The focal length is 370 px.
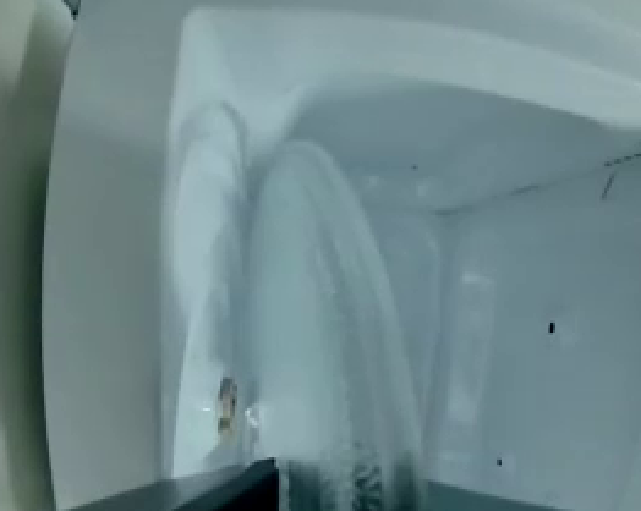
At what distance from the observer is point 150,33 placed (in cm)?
7.2

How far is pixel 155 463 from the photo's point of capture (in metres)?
0.071

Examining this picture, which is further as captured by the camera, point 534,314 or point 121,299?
point 534,314

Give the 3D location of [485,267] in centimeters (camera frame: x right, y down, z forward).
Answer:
(13.1, 0.8, 28.1)

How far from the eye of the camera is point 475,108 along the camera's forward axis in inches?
5.92

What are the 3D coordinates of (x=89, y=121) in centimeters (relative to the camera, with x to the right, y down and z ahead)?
(-5.0, -3.0, 7.1)

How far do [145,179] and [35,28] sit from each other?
2.60 inches

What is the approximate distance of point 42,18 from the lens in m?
0.081

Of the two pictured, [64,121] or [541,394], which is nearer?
[64,121]

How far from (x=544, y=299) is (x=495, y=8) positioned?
19.0 centimetres

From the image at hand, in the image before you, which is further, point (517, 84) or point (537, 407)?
point (537, 407)

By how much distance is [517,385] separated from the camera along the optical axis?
237mm

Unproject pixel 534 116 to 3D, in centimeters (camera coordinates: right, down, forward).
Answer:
(8.8, -5.9, 14.0)

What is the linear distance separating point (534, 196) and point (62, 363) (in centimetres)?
24.5

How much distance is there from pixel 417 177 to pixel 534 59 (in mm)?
191

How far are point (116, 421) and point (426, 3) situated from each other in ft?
0.390

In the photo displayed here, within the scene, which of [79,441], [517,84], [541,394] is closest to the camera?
[79,441]

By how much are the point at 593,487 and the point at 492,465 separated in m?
0.108

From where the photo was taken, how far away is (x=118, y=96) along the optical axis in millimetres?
71

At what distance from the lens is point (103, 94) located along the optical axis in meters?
0.071

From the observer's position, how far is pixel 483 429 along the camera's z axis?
26.8cm

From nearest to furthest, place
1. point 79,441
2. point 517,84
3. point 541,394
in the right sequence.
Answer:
point 79,441
point 517,84
point 541,394

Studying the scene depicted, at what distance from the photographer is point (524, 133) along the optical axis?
0.155 metres
